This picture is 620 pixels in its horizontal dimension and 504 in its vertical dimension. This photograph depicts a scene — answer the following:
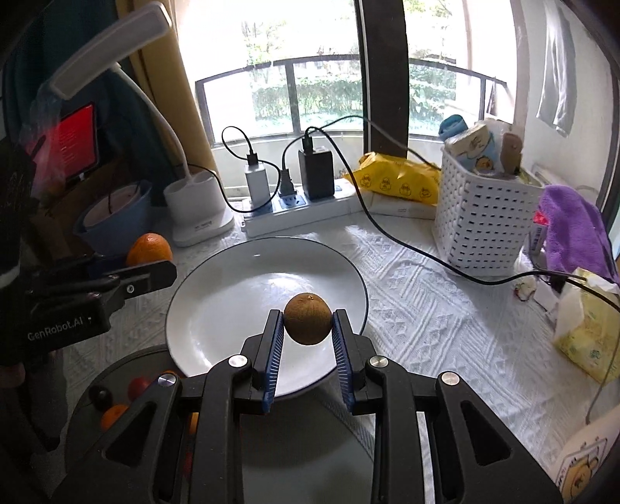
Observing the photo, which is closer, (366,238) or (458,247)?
(458,247)

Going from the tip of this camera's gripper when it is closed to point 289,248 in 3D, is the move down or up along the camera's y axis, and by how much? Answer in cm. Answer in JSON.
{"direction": "up", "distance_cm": 4.2}

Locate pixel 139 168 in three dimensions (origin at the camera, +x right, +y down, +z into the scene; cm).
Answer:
(-34.3, -17.6, 38.1)

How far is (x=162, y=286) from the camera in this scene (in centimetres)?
13.8

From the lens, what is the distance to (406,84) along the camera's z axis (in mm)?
276

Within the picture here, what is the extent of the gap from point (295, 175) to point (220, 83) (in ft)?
5.412

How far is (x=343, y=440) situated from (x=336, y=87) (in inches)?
74.23

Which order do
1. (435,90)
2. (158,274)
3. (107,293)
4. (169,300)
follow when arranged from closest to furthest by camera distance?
(107,293), (158,274), (169,300), (435,90)

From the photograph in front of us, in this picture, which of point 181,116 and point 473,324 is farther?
point 181,116

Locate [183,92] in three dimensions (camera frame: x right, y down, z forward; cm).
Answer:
(-18.0, -23.6, 25.7)

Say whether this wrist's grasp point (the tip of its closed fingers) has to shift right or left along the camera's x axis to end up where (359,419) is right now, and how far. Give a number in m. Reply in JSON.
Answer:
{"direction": "right", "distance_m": 0.036}

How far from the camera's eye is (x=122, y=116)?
1.057 ft

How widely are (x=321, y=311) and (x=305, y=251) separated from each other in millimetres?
138

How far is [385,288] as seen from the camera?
0.737 ft

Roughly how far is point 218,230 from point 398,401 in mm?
320

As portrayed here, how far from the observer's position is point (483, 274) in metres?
0.208

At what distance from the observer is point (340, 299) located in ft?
0.671

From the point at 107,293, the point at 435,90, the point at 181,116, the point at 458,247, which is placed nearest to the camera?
the point at 107,293

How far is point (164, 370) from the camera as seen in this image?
0.171m

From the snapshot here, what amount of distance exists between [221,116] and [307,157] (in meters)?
1.705

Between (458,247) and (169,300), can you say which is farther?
(169,300)

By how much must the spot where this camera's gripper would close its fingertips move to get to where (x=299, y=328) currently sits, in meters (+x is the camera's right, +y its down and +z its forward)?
(-0.004, 0.000, -0.018)

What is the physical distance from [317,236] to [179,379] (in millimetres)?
249

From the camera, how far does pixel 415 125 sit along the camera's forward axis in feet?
5.129

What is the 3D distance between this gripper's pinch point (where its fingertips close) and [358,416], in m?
0.085

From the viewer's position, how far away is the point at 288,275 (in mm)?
245

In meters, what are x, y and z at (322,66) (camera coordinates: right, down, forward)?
(0.118, -1.336, 1.314)
